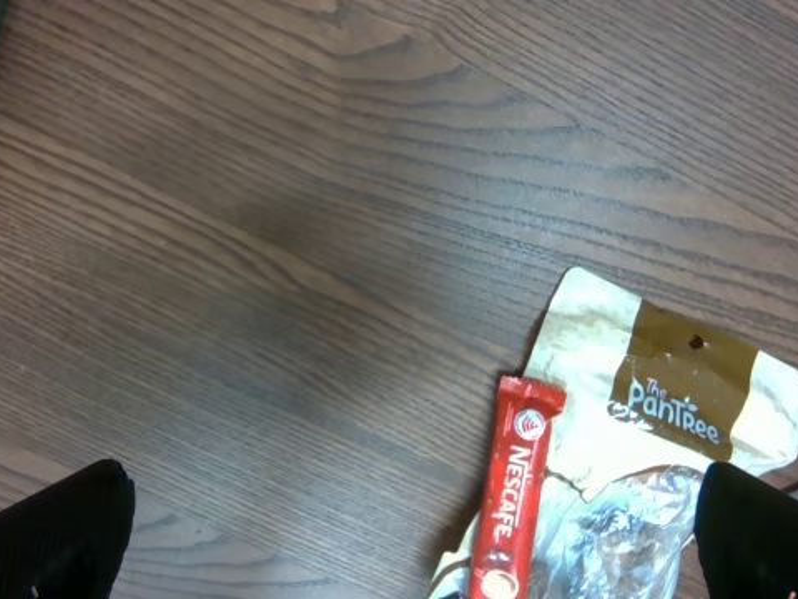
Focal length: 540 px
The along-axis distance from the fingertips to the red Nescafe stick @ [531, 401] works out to 154 mm.
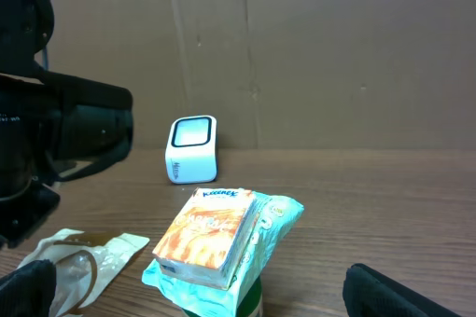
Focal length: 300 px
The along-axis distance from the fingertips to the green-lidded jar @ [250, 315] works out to 83 mm.
